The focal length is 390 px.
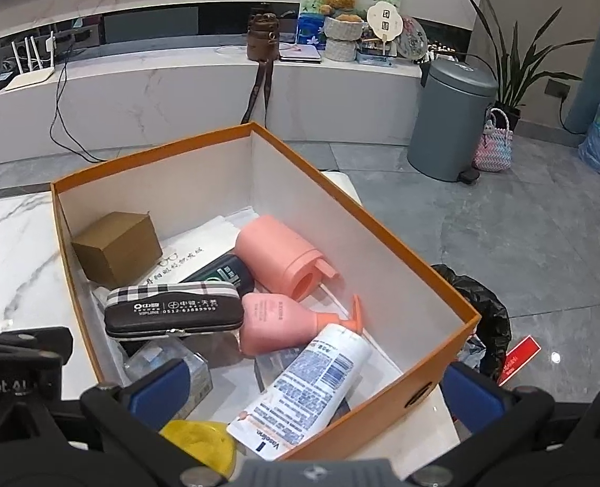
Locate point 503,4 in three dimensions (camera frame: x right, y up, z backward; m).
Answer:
(0.842, 1.038, -1.285)

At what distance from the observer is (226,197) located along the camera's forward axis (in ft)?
1.400

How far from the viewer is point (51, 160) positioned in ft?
4.147

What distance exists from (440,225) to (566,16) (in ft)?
4.294

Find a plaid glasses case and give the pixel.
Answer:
[175, 310]

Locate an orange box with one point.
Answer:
[450, 321]

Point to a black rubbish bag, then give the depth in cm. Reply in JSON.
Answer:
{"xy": [497, 322], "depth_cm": 54.4}

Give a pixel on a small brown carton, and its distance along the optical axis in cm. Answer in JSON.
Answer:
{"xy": [119, 244], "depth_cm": 29.9}

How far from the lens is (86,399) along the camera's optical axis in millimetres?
76

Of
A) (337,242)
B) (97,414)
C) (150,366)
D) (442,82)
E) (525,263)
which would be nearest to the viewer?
(97,414)

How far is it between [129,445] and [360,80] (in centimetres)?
138.7

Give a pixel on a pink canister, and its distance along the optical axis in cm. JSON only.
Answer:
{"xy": [281, 252], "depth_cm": 33.7}

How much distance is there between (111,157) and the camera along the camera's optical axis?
50.29 inches

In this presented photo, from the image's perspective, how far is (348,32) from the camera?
4.068 feet

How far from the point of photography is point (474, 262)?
40.40 inches

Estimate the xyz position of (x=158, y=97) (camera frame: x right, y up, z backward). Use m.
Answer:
(-0.485, 0.506, -1.228)

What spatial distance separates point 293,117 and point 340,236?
112.0cm

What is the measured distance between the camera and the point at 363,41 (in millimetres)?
1294

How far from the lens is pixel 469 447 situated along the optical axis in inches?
2.42

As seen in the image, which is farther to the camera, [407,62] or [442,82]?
[407,62]

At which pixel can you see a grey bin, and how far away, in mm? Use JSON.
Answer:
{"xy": [456, 119], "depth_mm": 1171}

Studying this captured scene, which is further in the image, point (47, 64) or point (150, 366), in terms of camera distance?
point (47, 64)

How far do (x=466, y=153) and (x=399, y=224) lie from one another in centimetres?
41.2
